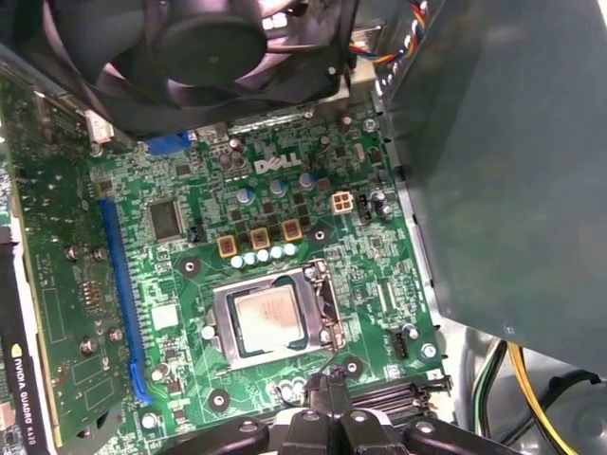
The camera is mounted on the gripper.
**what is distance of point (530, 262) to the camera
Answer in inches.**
~4.8 inches

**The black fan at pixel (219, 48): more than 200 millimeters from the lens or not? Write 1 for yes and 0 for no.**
0

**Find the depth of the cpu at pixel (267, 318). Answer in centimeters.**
~20.3 centimeters

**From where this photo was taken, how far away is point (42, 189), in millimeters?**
~156 millimeters

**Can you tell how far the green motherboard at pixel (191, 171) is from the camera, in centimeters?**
~21.7 centimeters

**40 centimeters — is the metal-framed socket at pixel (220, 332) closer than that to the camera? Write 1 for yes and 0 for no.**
1

